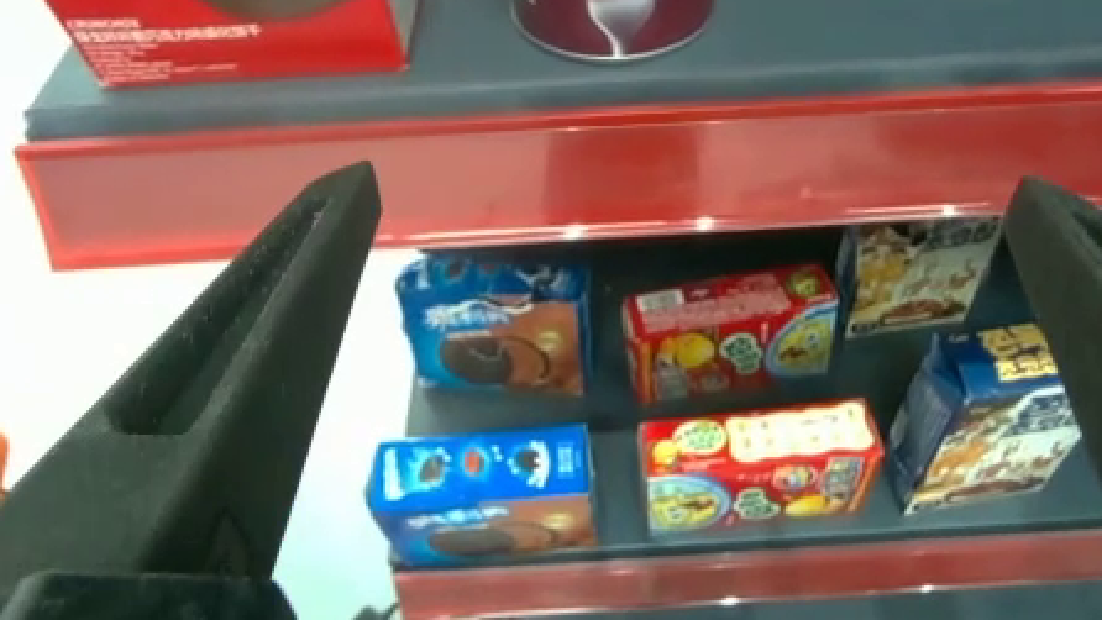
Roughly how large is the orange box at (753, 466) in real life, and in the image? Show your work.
Actual size ~ 13.6 cm
Edges: (648, 478), (879, 453)
Apparent size = sqrt((879 - 648)**2 + (478 - 453)**2) = 232 px
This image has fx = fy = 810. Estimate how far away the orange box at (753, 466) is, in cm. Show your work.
Depth = focal length * actual size / apparent size = 810 * 13.6 / 232 = 47.5 cm
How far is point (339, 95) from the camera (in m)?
0.231
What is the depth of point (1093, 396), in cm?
10.3
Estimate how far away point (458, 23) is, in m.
0.251
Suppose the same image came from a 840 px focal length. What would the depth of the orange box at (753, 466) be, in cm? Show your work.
Depth = focal length * actual size / apparent size = 840 * 13.6 / 232 = 49.2 cm
